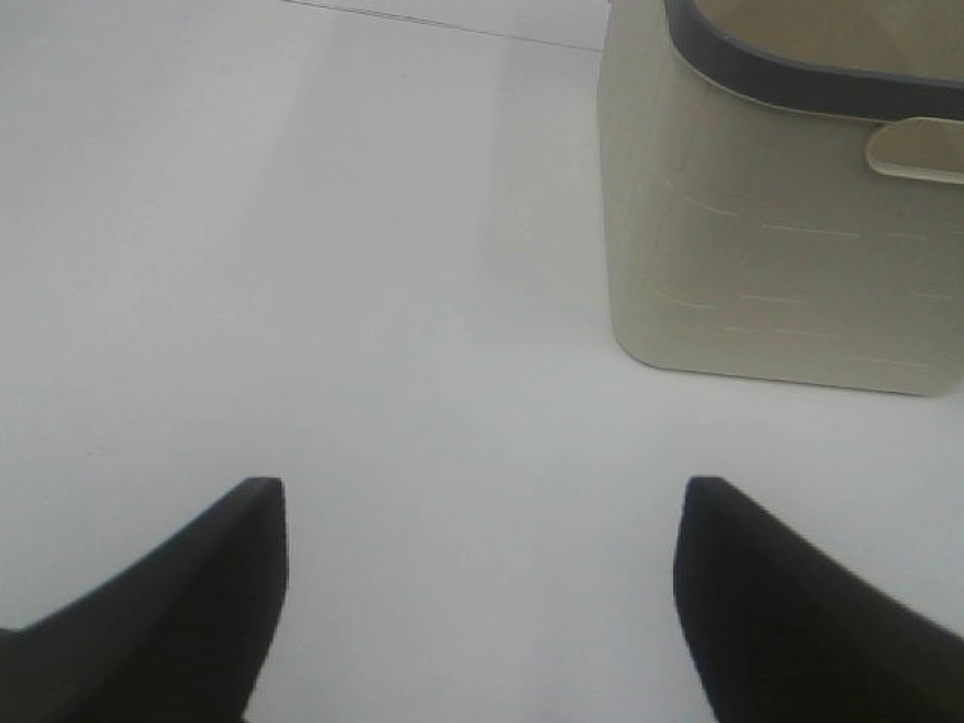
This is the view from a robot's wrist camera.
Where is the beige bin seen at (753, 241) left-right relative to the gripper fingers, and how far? 13.8 centimeters right
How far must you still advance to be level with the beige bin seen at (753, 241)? 25.7 centimeters
